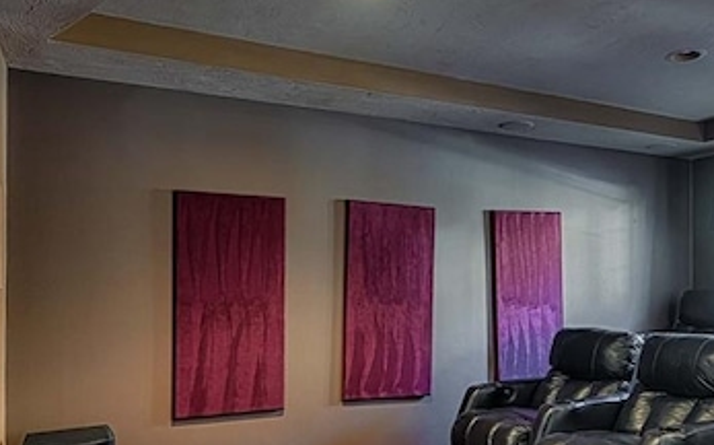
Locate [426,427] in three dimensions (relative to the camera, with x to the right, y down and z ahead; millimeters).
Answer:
(500, 1455, 4694)

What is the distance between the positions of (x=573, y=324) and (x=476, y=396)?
58.7 inches

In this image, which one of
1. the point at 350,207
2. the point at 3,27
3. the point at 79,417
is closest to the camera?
the point at 3,27

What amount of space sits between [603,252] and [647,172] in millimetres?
897

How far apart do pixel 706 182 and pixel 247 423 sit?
4383 millimetres

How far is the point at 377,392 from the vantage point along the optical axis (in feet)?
14.8

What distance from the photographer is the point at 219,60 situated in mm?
3690

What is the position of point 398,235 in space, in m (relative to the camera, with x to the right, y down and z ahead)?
(0.29, 0.10, 4.66)

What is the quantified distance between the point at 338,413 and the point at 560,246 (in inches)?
86.8

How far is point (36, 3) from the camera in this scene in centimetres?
286

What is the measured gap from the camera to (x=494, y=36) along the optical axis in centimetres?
356

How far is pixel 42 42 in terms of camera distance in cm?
335

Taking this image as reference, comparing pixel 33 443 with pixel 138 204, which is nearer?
pixel 33 443

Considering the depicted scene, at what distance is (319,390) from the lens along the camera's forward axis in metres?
4.39

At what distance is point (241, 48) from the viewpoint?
374 cm

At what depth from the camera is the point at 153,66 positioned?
12.1 feet

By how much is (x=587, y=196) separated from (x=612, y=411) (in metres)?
2.26

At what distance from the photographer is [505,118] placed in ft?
15.1

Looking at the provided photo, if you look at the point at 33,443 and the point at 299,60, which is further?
the point at 299,60

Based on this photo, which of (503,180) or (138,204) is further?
(503,180)

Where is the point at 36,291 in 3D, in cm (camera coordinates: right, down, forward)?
(-168, 38, 380)

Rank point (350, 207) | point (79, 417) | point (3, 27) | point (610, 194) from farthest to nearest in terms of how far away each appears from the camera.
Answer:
point (610, 194), point (350, 207), point (79, 417), point (3, 27)

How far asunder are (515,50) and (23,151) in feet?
8.81
